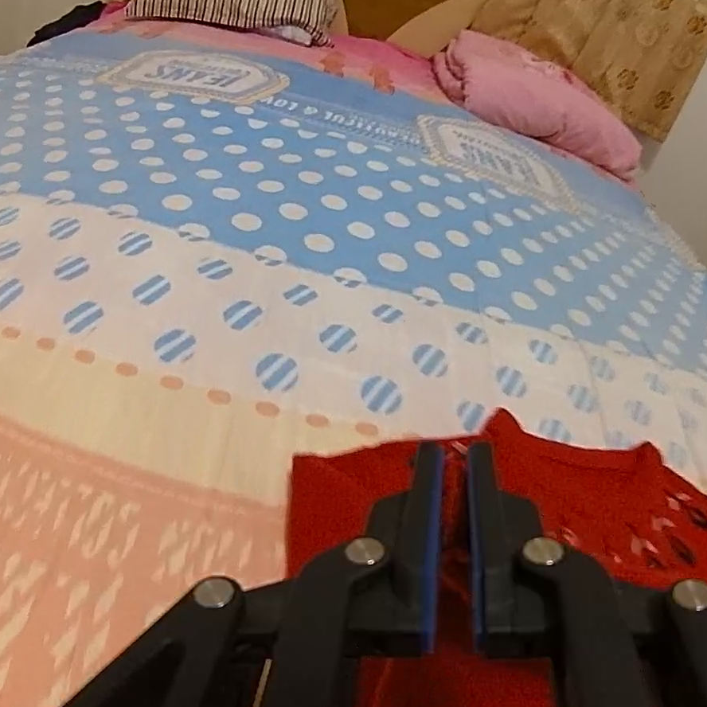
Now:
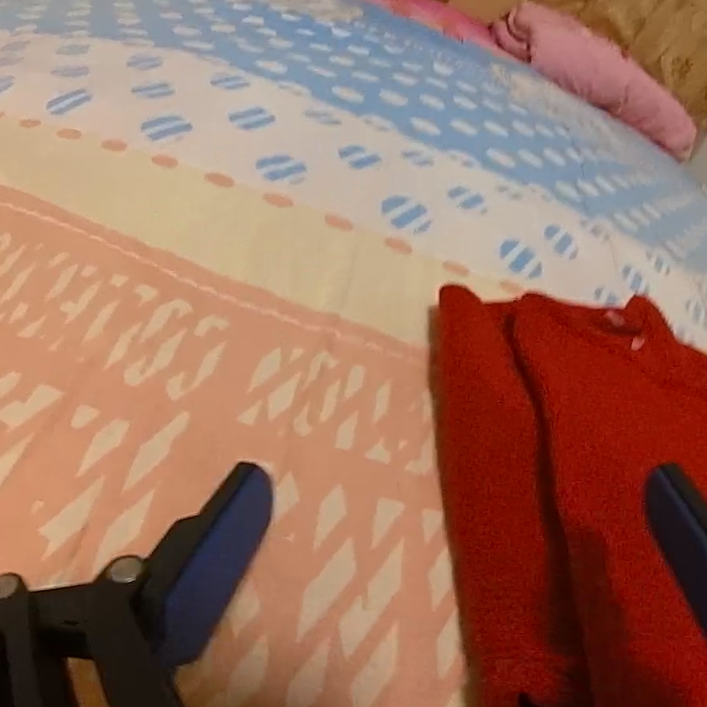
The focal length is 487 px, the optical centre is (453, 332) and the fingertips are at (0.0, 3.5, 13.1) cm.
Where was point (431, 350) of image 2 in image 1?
[285, 507]
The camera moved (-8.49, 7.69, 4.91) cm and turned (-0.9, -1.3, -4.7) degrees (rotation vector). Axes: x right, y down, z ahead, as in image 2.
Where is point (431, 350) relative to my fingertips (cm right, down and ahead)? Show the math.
Same point in image 1: (285, 507)
Lens distortion: too large to triangulate
Depth by eye ≈ 19.8 cm
Right of the camera = (x - centre x) × depth / focal length = (431 - 453) × 19.8 / 487 = -0.9 cm
Down from the camera = (y - centre y) × depth / focal length = (350 - 332) × 19.8 / 487 = 0.7 cm
Offset = (right, down, depth) - fingertips = (-0.9, 0.7, 19.8) - (0.0, 3.5, 13.1) = (-0.9, -2.8, 6.7) cm
Would closing now pinch that exact spot? no
